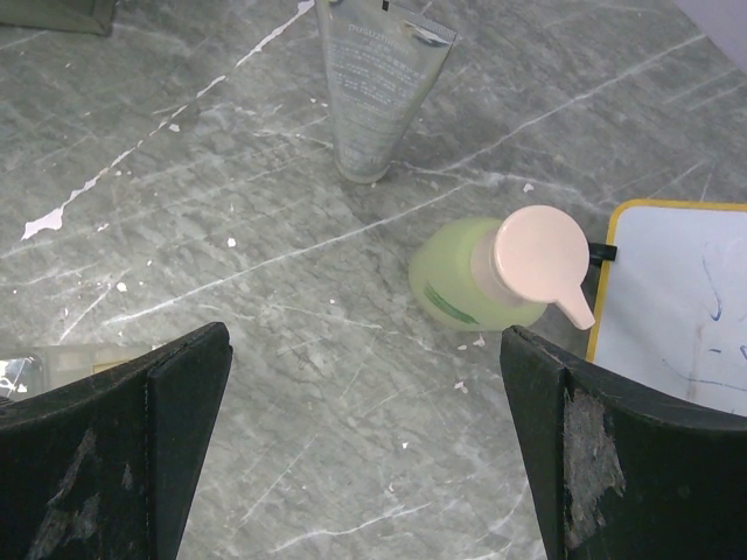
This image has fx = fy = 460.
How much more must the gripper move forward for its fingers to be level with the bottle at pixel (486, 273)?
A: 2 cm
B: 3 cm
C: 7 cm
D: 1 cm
C: 7 cm
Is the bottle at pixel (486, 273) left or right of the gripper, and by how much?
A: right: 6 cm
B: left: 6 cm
A: right: 6 cm
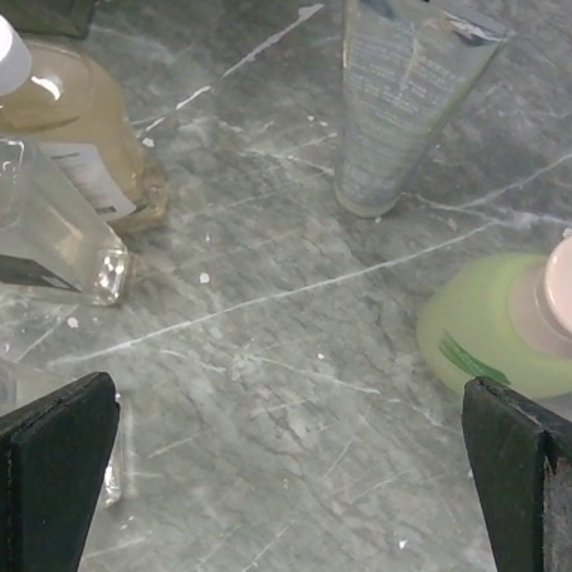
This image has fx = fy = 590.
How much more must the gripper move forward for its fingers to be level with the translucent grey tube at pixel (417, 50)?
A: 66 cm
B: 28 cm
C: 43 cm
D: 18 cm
D: 18 cm
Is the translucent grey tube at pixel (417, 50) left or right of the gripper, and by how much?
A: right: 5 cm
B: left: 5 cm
A: right: 5 cm
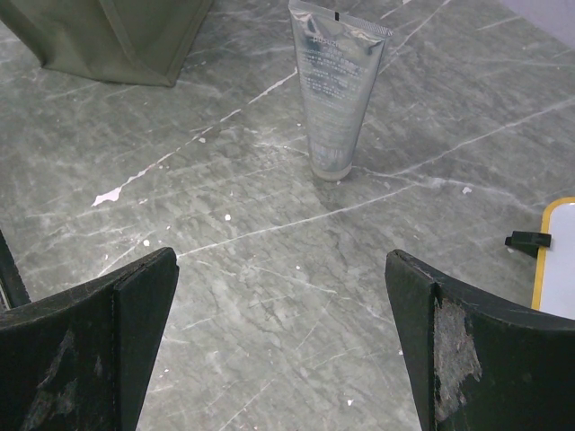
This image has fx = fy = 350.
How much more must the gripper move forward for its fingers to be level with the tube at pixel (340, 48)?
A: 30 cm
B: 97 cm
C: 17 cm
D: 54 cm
C: 17 cm
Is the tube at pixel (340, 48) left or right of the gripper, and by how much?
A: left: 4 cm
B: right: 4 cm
B: right: 4 cm
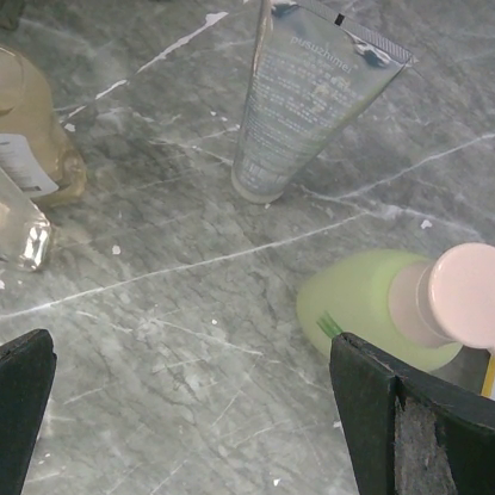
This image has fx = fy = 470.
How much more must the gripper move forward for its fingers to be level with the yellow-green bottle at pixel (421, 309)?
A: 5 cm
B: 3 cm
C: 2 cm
A: 5 cm
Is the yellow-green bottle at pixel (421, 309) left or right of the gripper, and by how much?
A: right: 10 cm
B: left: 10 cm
A: right: 10 cm
